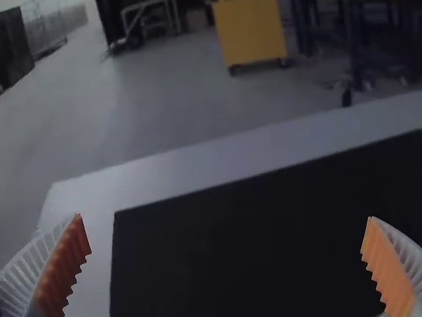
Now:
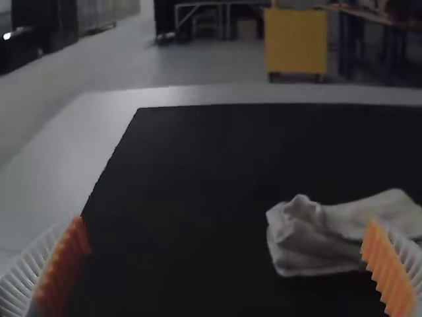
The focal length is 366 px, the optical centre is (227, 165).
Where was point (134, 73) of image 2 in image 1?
[94, 93]
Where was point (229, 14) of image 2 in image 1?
[177, 9]
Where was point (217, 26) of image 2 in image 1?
[166, 23]
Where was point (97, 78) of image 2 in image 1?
[59, 106]
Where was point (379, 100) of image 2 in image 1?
[360, 135]
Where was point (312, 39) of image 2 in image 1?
[266, 24]
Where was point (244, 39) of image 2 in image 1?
[196, 30]
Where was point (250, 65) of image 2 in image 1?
[207, 60]
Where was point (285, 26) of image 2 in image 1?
[236, 17]
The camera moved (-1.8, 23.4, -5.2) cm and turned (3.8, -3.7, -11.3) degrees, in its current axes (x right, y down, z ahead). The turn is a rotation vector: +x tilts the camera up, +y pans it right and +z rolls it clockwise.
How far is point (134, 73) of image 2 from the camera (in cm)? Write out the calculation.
Match in image 1: (94, 93)
Lens distortion: too large to triangulate
Estimated depth ~ 379.5 cm
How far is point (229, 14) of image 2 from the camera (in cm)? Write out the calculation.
Match in image 1: (177, 9)
Lens distortion: too large to triangulate
Estimated depth ~ 494.7 cm
